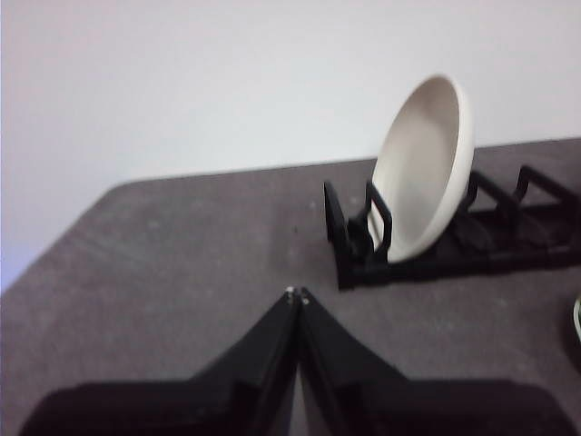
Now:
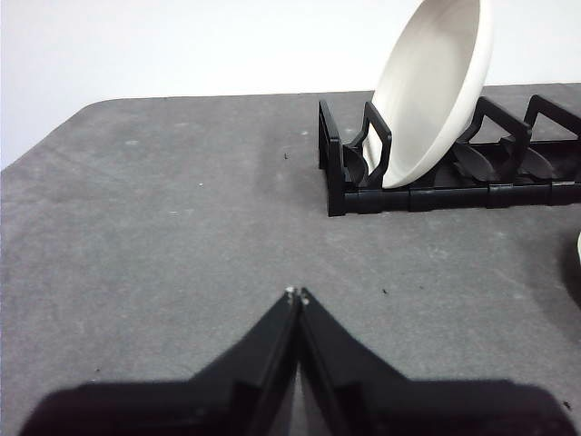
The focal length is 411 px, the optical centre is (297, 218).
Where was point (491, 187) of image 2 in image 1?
[490, 256]
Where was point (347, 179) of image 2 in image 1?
[354, 253]
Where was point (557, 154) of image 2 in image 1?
[550, 220]
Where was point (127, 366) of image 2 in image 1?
out of view
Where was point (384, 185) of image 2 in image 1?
[389, 260]
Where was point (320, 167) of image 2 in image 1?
[328, 240]
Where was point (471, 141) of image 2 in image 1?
[469, 209]
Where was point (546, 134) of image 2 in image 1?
[538, 198]
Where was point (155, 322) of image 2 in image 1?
hidden
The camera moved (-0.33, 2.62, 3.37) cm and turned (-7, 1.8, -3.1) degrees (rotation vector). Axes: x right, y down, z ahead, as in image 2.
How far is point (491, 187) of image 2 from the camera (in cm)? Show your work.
Same point in image 1: (490, 256)
Lens distortion: small
With the camera's turn undone = (490, 256) rotated by (7, -1.8, 3.1) degrees = (473, 215)
Disparity in y = 215 - 187 = 28 px
Pixels from centre = 215 - 218 = -3 px
Depth = (focal length * move down - pixels from centre * move ahead) / disparity = (411 * 2.62 - (-3) * 3.37) / 28 = (1076.82 - (-10.11)) / 28 = 1086.93 / 28 = 38.8 cm
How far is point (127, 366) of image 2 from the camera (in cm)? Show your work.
Same point in image 1: out of view, so can't triangulate
Estimated depth ≈ 25.5 cm
